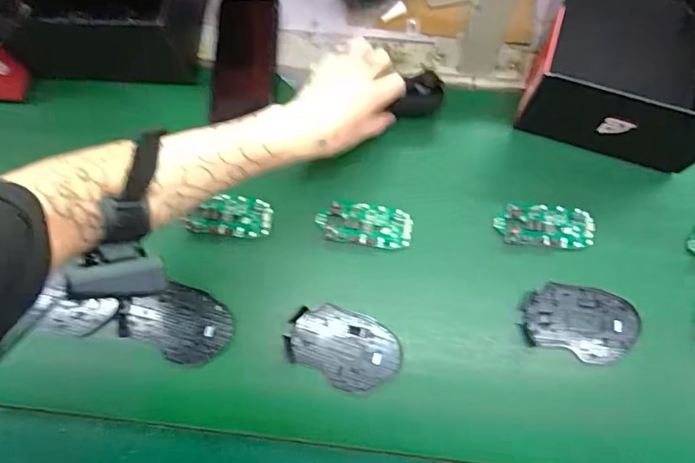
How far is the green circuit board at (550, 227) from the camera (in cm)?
46.8
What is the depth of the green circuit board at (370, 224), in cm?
47.9
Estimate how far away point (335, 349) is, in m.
0.447
